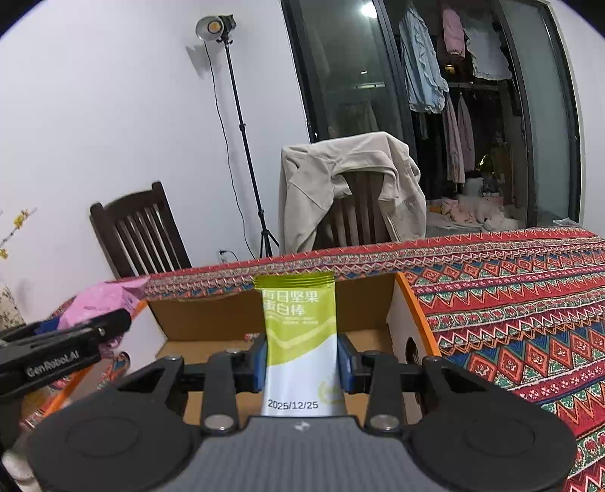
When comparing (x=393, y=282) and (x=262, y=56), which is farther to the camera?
(x=262, y=56)

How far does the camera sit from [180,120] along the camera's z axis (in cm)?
117.2

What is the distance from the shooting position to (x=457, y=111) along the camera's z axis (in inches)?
88.91

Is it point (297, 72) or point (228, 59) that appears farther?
point (297, 72)

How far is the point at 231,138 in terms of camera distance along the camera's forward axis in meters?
1.515

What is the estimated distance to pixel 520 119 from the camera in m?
2.128

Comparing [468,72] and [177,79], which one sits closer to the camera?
[177,79]

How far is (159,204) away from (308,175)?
0.612m

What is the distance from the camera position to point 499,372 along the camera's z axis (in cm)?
20.5

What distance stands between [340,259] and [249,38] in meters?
1.704

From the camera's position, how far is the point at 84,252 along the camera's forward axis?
66.2 cm

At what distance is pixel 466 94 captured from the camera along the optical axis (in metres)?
2.241

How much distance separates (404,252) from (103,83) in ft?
3.806

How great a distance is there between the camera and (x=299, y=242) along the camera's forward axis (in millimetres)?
1044

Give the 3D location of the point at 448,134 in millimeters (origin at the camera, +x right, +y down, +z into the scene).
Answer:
(1500, -1439, 2368)

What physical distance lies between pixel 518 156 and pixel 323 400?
3.743 meters

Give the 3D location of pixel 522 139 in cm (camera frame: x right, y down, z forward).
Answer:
(252.6, -154.5, 222.2)

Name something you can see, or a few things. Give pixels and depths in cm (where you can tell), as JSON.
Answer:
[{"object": "pink bag", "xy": [102, 303]}, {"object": "red patterned cloth", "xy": [511, 303], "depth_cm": 28.9}]
